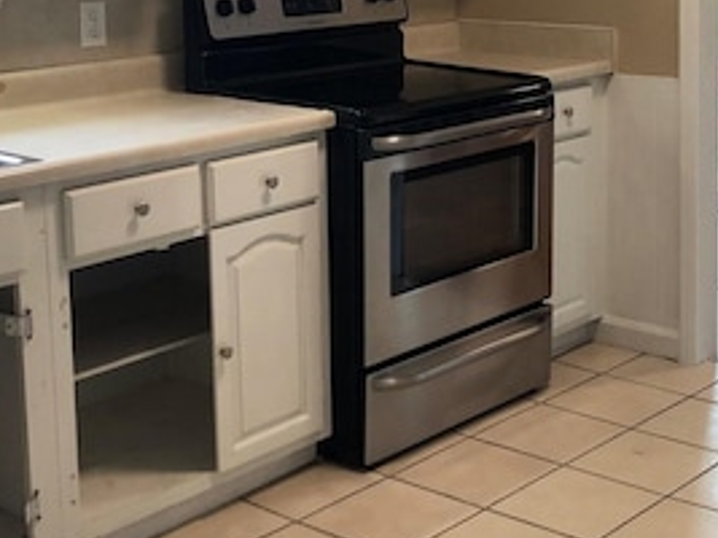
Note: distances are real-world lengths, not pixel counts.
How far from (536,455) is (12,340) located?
4.50 feet

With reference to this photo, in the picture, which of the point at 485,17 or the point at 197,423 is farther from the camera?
the point at 485,17

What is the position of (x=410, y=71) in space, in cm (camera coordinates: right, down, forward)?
(14, -57, 395)

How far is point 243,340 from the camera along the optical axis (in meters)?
3.22

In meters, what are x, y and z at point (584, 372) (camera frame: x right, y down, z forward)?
(0.68, 0.31, 4.13)

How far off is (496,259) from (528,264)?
15 centimetres

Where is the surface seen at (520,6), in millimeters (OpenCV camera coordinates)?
(510, -835, 4325)

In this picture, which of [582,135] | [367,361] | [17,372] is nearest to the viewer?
[17,372]

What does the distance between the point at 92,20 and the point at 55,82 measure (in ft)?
0.61

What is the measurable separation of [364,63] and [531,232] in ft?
2.29

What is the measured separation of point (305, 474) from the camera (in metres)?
3.52

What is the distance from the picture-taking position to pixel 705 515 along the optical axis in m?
3.18

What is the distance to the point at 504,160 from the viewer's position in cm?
369

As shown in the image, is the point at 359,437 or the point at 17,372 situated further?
the point at 359,437

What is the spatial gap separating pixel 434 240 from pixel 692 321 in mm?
1045

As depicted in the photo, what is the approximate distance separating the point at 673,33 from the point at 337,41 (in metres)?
1.00

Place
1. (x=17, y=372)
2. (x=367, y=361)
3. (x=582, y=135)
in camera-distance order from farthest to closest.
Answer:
1. (x=582, y=135)
2. (x=367, y=361)
3. (x=17, y=372)

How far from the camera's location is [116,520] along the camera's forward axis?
3.11m

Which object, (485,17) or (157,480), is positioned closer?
(157,480)

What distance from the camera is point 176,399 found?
12.1ft

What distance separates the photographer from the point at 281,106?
3374 millimetres

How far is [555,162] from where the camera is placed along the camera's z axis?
402 centimetres

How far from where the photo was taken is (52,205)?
281 centimetres
